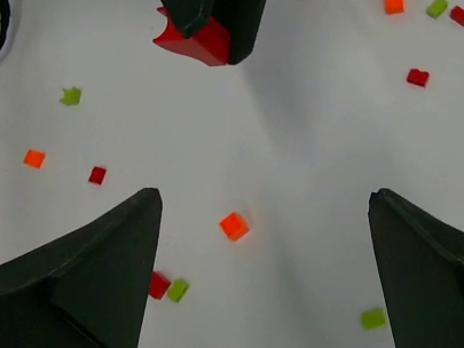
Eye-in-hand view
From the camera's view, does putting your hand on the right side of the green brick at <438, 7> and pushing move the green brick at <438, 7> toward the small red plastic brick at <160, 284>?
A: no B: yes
B

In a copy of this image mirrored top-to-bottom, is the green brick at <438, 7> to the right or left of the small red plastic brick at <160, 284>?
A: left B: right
B

